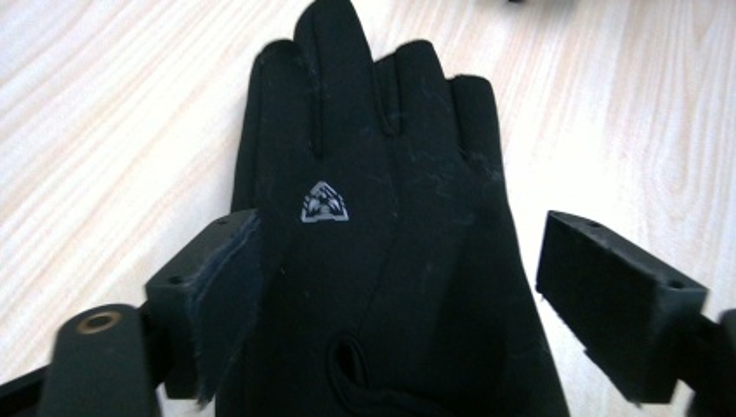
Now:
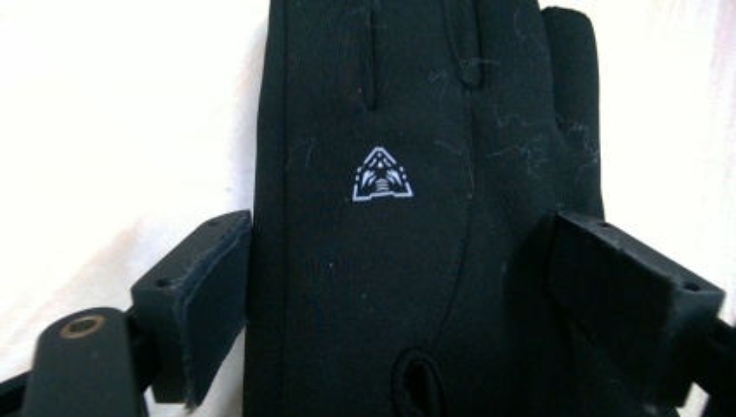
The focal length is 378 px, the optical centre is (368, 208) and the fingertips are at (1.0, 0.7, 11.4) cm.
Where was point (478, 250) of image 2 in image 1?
[398, 257]
